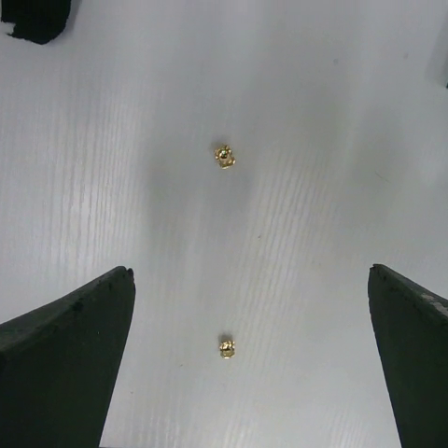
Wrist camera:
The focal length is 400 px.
Query: What's the approach distance from the fingertips to the gold stud at column 225, row 156? No need to be exact.
Result: 4 inches.
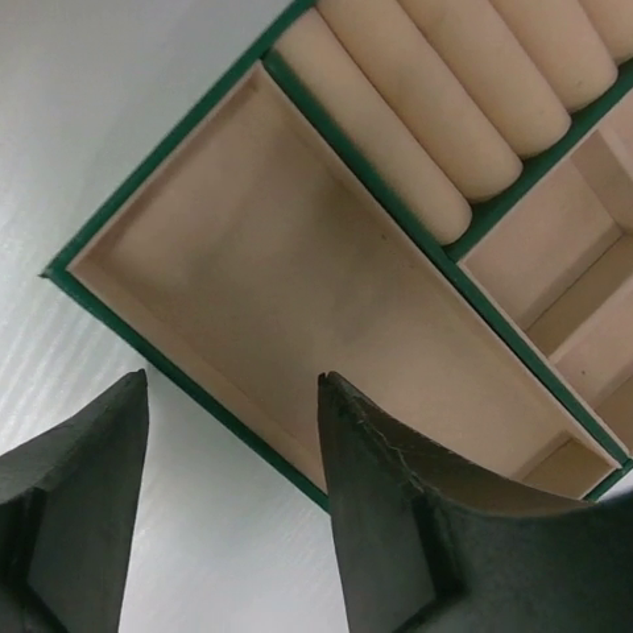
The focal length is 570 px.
Query: What's the approach distance from the fingertips to the small green-edged tan tray at column 302, row 284? No need to be exact.
Result: 1 inch.
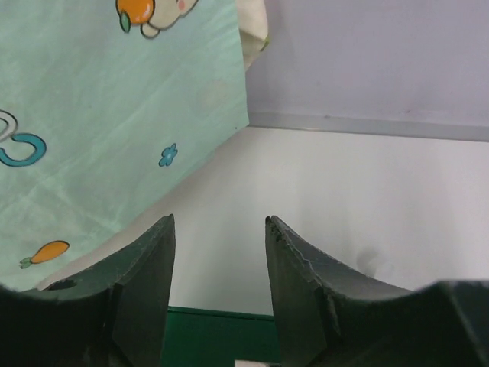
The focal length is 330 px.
Query: What's the approach distance from the fingertips to the hanging mint cloth at column 54, row 114? No need to be exact.
Result: 3 inches.
